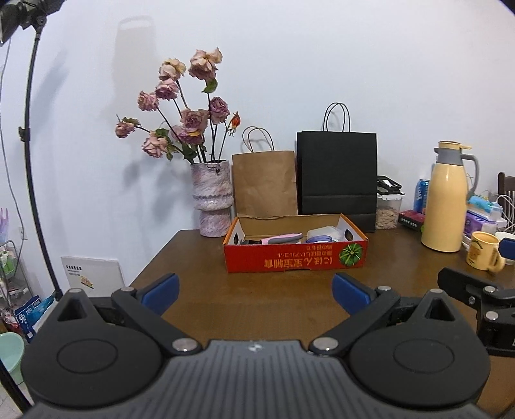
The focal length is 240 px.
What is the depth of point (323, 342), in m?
0.06
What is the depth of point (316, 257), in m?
0.53
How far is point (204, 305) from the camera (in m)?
0.43
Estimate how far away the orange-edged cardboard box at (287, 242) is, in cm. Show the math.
Real size ≈ 33.0 cm
Edges: (223, 245), (367, 240)
Apparent size = sqrt((367 - 223)^2 + (245 - 240)^2) = 144 px
Distance from the camera = focal length * real size / apparent size = 240 * 33.0 / 144 = 55.0 cm
